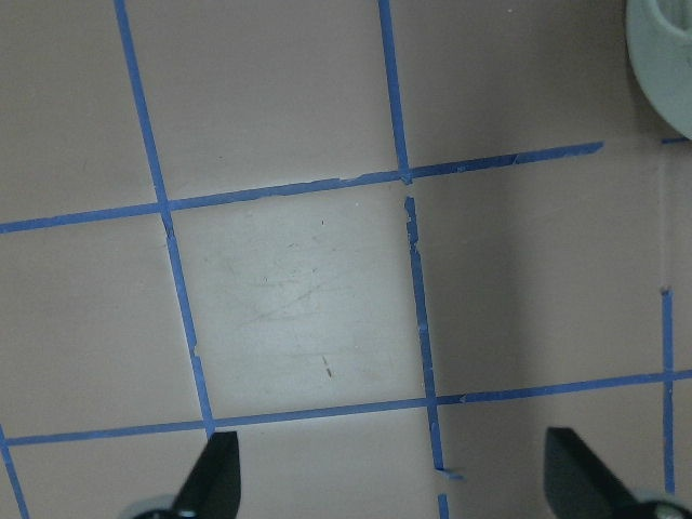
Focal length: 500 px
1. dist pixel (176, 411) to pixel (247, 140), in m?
Around 0.298 metres
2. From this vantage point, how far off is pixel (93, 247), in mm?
Around 505 millimetres
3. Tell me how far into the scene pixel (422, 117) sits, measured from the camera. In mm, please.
Around 464 millimetres
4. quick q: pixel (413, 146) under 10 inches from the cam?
No
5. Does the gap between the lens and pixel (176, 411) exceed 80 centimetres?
No
